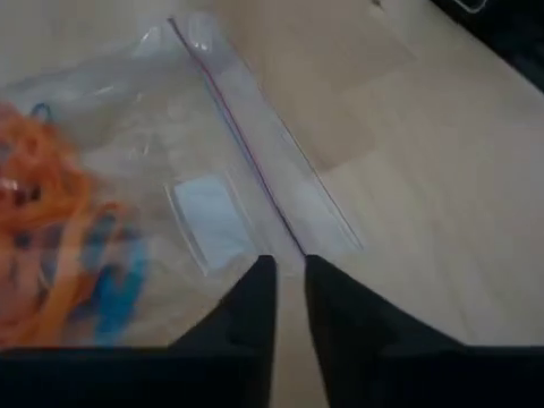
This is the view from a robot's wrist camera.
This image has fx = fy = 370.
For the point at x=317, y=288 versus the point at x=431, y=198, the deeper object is the point at x=431, y=198.
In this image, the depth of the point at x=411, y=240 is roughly 14.1 cm.
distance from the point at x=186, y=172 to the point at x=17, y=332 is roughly 9.0 cm
